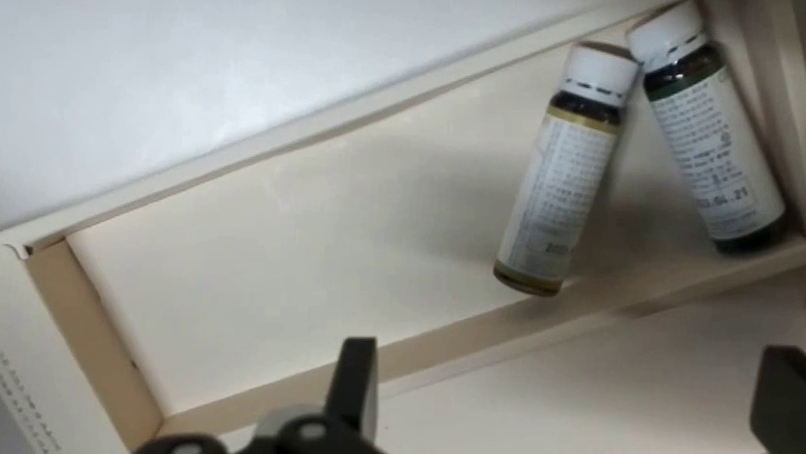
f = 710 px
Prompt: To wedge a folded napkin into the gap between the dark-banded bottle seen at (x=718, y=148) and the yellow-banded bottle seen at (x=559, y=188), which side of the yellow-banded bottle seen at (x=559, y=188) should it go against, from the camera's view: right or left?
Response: right

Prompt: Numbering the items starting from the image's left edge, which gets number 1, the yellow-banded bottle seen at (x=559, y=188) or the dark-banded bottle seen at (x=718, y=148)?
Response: the yellow-banded bottle

